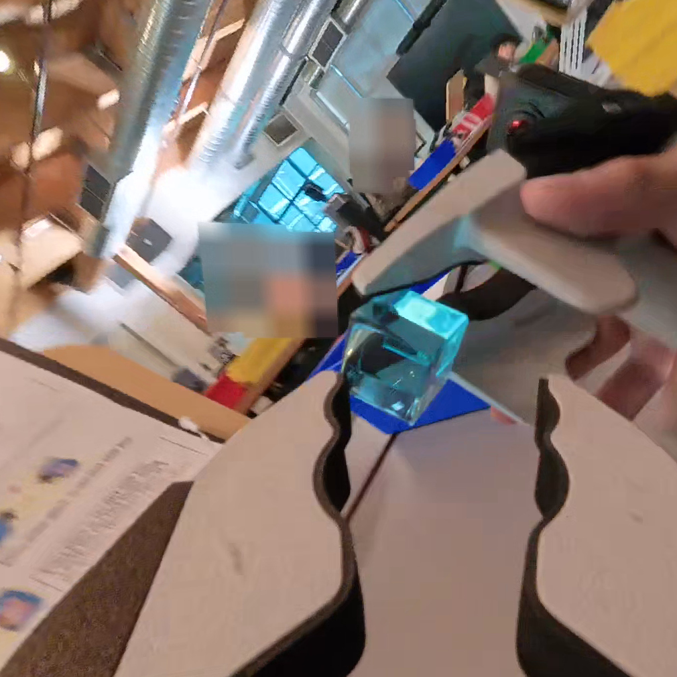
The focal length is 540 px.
(1) is the point at (645, 268) further away than 0.33 meters from cam
Solution: no
(2) Find the depth of the point at (224, 1).
Solution: 5.678 meters
(3) Guess how far the point at (72, 547) is from the lens.
Solution: 0.384 meters
(4) ok so the point at (98, 23) and the point at (36, 592), which one is further away from the camera in this shot
Solution: the point at (98, 23)
(5) is the point at (487, 451) further away than 0.6 meters from cam
Solution: no
(6) How far apart are the point at (487, 451) and the point at (72, 547) in real space, point to point?
Solution: 0.289 meters
(7) How far does the camera sit from the point at (225, 578)?
Solution: 0.074 meters
